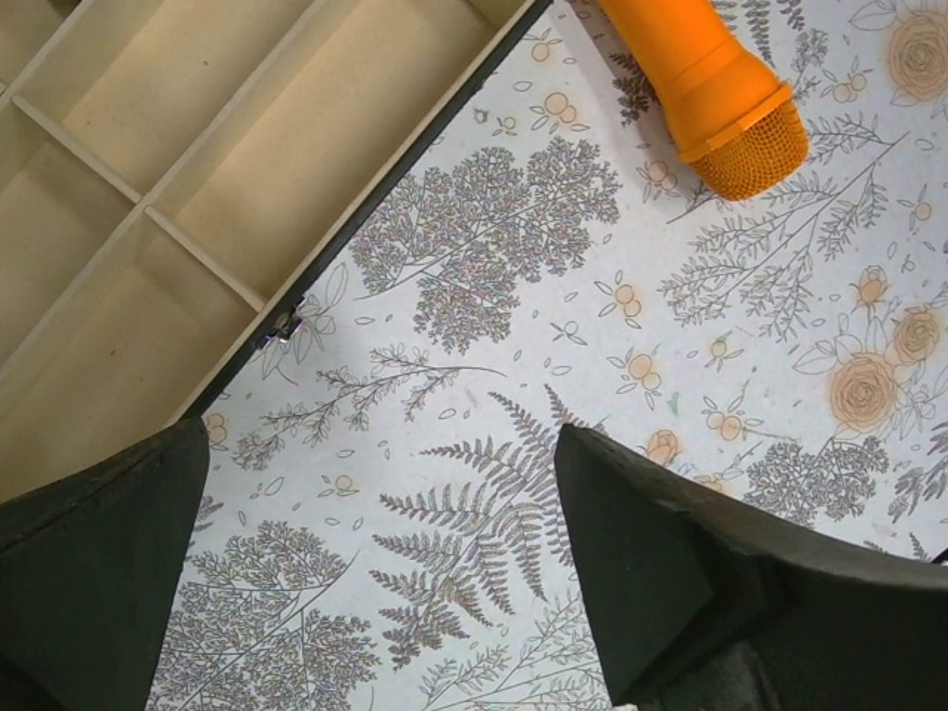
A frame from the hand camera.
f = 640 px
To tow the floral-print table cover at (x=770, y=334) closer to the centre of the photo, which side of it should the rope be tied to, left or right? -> left
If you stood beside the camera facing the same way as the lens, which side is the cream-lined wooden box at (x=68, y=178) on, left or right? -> left
